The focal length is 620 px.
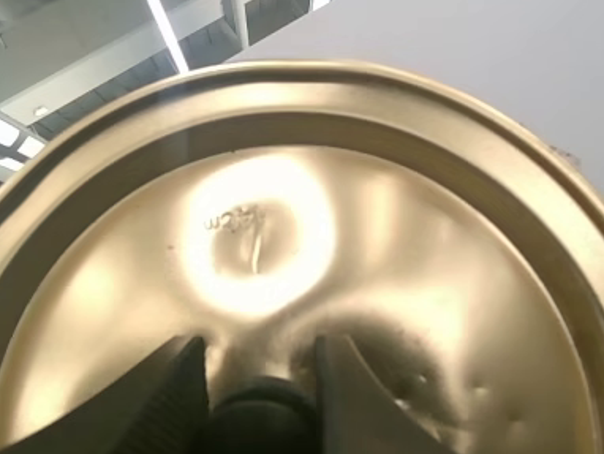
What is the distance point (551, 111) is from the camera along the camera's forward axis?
0.45m

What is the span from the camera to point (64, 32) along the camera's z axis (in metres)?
2.05

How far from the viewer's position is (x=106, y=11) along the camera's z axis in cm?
204.6

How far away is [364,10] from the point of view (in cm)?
44.6

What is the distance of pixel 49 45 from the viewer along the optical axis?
207.5 centimetres

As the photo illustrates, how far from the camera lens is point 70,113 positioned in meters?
2.58

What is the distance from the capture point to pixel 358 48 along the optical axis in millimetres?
442

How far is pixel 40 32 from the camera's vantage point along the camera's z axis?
6.548 feet

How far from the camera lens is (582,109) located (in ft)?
1.49
